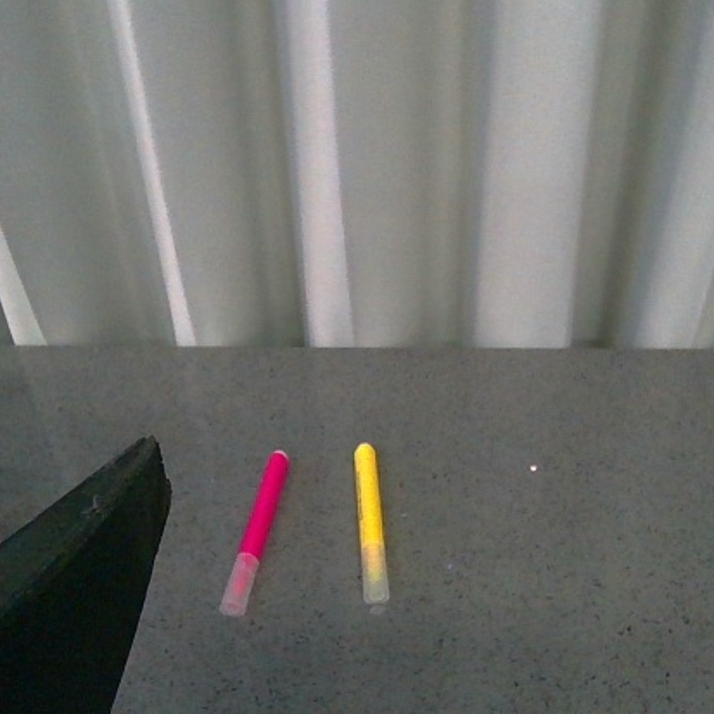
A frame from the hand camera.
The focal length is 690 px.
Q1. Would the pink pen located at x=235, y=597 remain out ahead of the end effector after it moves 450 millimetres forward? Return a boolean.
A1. False

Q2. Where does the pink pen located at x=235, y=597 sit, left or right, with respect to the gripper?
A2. left

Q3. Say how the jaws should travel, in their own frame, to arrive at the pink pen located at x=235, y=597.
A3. 97 millimetres left / 292 millimetres down / 197 millimetres forward

